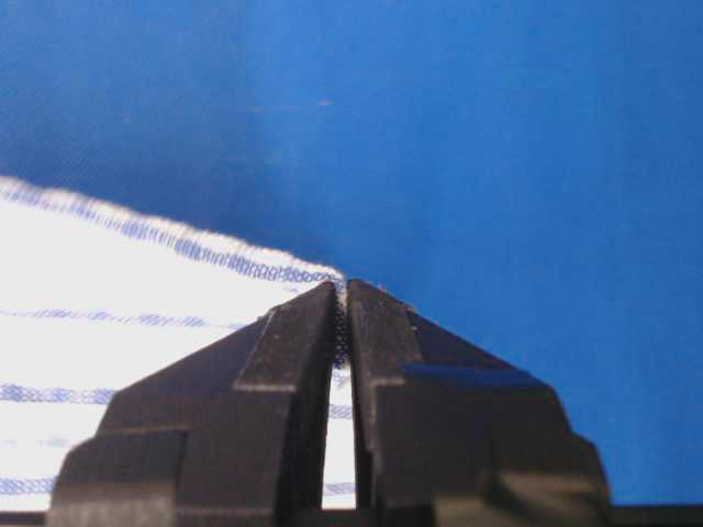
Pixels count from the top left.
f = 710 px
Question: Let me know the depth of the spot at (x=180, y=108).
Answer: I'd estimate 23.9 cm.

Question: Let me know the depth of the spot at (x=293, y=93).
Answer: I'd estimate 24.8 cm.

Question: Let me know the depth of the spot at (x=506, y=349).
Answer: I'd estimate 26.1 cm.

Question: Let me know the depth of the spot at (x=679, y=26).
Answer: I'd estimate 28.6 cm.

